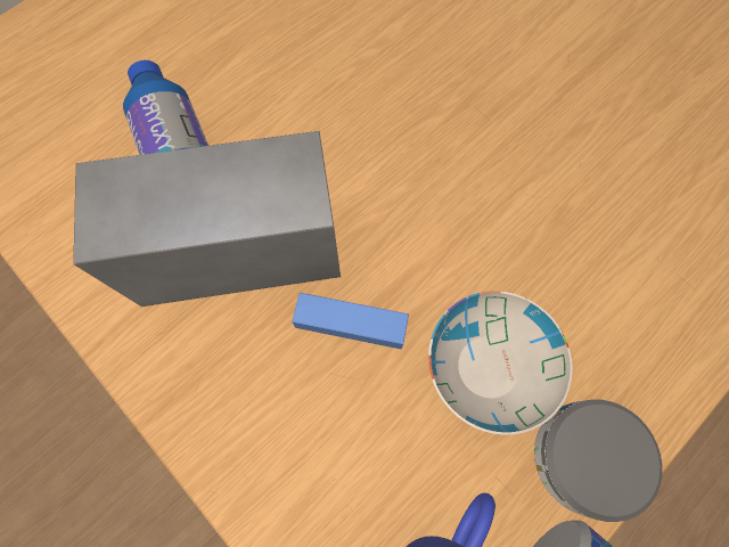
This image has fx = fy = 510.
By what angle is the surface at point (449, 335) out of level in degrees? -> 49
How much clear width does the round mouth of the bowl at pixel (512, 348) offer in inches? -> 4.2
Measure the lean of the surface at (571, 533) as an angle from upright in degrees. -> 0
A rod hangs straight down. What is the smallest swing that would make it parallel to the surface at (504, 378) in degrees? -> 90
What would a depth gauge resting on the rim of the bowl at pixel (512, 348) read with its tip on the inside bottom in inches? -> 1.5
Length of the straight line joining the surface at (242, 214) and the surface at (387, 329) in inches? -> 5.8
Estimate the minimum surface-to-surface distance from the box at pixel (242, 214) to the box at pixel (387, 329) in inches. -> 0.6
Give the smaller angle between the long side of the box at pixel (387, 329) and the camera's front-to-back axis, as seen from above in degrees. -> 79
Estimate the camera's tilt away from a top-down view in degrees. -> 19
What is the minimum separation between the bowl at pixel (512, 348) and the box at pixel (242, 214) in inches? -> 3.6
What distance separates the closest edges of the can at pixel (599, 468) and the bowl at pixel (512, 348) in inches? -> 0.3
